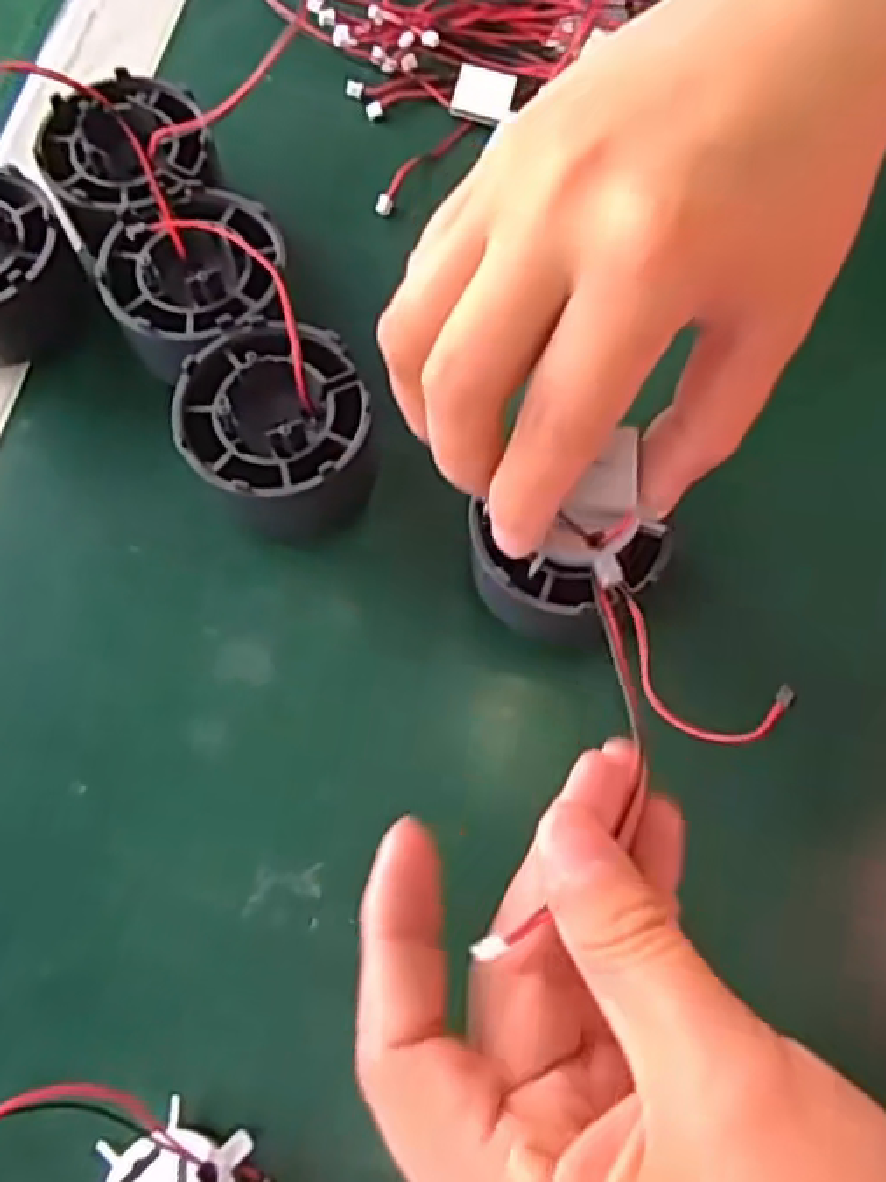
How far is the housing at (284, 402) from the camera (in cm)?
27.6
